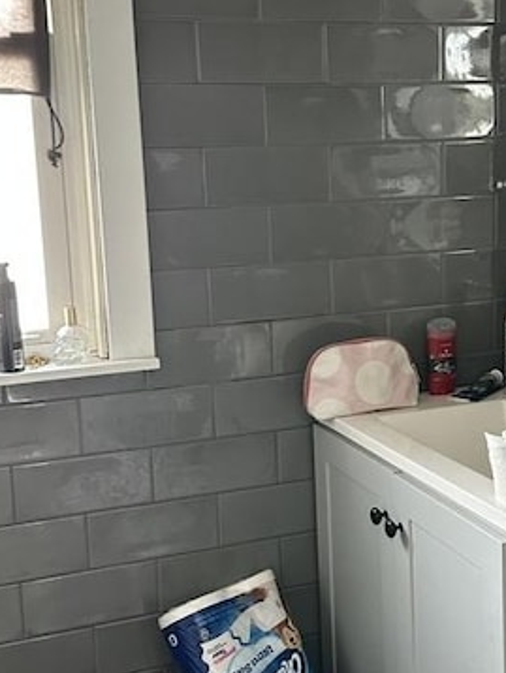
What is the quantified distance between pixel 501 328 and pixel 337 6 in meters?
0.80

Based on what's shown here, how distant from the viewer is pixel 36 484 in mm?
2412

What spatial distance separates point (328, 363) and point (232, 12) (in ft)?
2.40

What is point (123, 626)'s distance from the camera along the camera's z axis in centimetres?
251

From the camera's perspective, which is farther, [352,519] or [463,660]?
[352,519]

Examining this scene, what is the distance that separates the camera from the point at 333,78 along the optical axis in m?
2.46

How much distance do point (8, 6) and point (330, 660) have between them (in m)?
1.50

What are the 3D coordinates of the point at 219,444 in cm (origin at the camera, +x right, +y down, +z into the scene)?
(-7, 23, 250)

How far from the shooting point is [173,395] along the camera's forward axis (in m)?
2.46

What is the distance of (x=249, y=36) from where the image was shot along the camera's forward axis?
240 cm

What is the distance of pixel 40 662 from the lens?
2465mm

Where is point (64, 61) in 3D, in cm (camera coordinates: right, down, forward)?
(-36, -53, 235)

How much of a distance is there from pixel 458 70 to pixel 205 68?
0.56m

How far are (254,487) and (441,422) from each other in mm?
425

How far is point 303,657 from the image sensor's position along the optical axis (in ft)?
7.80

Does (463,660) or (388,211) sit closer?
(463,660)

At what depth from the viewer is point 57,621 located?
8.07 feet

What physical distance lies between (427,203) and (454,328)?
278mm

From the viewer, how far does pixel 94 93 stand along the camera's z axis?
7.60ft

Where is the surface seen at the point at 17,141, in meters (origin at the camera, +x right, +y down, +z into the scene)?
(-0.46, -0.38, 2.38)
